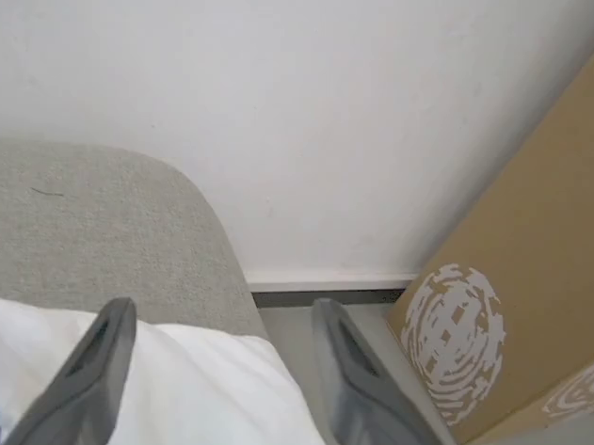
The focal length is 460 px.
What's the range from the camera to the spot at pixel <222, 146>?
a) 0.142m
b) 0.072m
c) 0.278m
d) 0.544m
d
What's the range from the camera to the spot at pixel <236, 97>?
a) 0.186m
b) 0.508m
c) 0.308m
b
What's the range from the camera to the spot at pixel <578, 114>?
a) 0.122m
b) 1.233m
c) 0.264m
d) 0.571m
d
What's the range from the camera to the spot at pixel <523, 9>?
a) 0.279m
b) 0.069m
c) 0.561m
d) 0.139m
c
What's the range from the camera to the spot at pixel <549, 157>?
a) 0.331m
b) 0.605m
b
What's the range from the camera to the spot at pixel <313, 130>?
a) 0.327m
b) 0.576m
b
